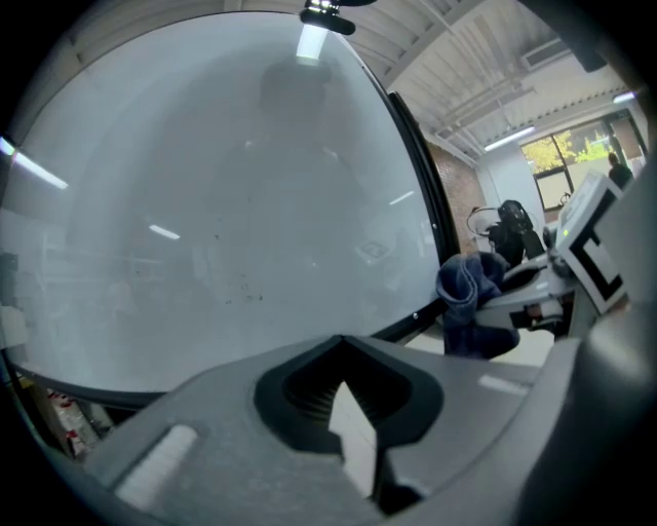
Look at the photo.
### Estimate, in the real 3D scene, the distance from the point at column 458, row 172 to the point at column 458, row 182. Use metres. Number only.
0.26

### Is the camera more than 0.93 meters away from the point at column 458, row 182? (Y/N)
Y.

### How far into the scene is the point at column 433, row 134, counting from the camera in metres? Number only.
1.63

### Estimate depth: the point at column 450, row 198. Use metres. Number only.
1.70

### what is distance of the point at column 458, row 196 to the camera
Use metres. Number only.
1.77

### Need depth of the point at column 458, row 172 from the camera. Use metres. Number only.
1.89

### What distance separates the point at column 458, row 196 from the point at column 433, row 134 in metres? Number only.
0.99

